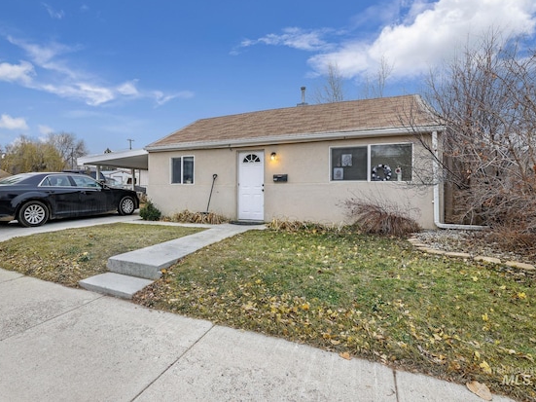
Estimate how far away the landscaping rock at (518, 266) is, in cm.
395.4
